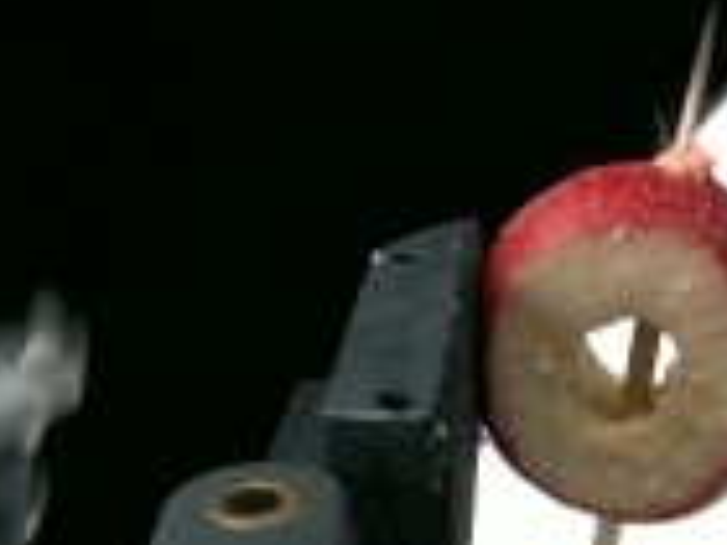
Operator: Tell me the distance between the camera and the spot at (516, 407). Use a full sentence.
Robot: The depth of the spot at (516, 407) is 0.10 meters.
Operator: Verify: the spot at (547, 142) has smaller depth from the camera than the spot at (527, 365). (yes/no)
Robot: no
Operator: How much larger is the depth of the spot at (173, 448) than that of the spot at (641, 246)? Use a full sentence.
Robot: In this image, the spot at (173, 448) is behind the spot at (641, 246) by roughly 1.30 meters.
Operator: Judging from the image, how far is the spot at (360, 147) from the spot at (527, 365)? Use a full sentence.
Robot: As the crow flies, the spot at (360, 147) to the spot at (527, 365) is 1.35 meters.
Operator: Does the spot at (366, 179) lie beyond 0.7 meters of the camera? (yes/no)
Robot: yes
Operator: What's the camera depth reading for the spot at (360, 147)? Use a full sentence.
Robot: The range from the camera to the spot at (360, 147) is 1.43 meters.
